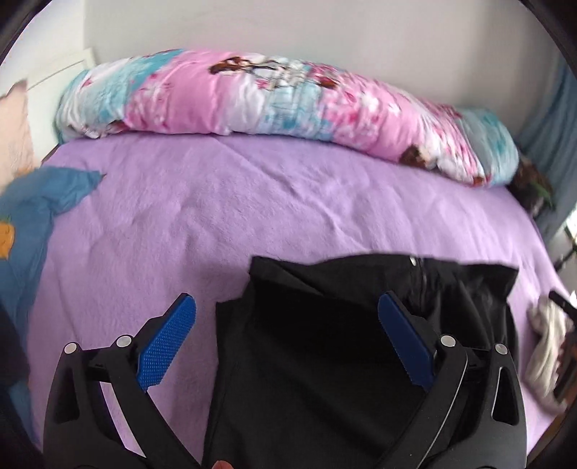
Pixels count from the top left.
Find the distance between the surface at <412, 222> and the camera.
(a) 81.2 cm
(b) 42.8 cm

(b)

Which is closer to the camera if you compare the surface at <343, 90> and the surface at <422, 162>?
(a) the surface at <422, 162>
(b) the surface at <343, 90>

(b)

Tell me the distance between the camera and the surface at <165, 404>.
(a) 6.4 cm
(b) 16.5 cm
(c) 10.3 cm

(b)

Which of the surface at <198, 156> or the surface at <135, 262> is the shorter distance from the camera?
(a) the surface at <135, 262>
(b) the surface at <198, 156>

(a)

